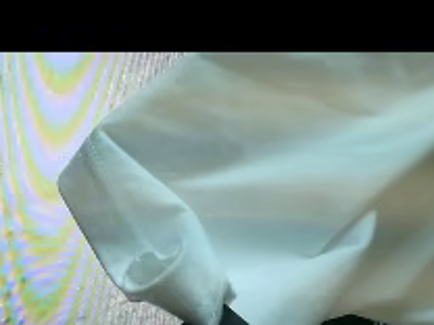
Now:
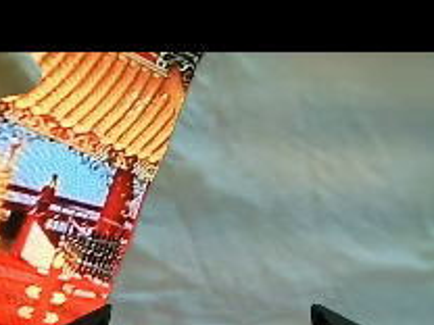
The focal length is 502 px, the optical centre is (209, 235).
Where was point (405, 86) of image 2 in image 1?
out of view
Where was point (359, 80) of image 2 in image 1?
out of view
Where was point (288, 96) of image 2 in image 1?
out of view
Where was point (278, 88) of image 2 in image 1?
out of view
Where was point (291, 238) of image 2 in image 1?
[203, 137]
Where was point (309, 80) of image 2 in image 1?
out of view
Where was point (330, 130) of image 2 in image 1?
out of view
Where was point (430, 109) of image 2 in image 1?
out of view
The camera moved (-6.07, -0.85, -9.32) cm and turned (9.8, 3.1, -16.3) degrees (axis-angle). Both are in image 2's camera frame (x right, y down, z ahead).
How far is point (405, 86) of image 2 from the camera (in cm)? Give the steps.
In image 1: out of view, so can't triangulate
Estimated depth ~ 36.0 cm
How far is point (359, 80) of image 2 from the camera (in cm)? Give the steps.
In image 1: out of view, so can't triangulate
Estimated depth ~ 34.3 cm
